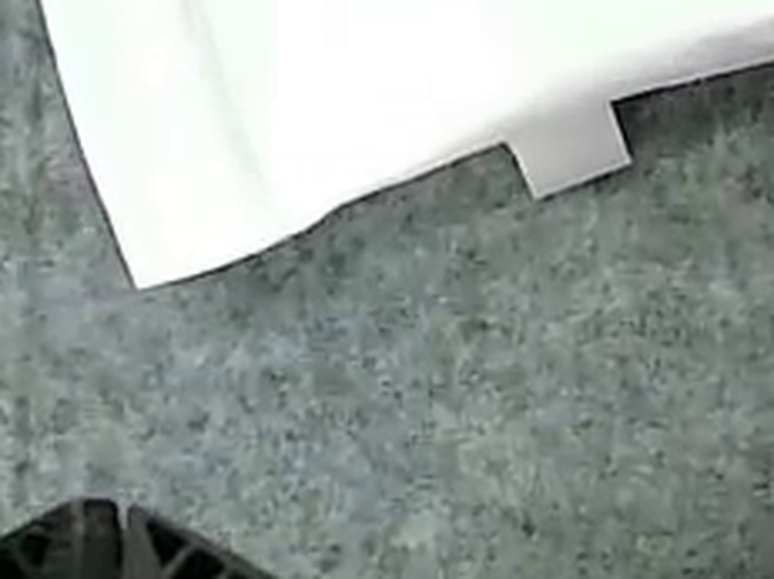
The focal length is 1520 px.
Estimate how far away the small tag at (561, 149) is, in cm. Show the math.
Actual size ≈ 1.4 cm
Edge pixels: (519, 166), (619, 127)
Apparent size = √((619 − 519)² + (166 − 127)²) = 107 px
Distance = focal length × actual size / apparent size = 1520 × 1.4 / 107 = 19.9 cm
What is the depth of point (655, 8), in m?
0.199
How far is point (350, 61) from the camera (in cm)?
20.7
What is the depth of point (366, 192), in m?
0.208
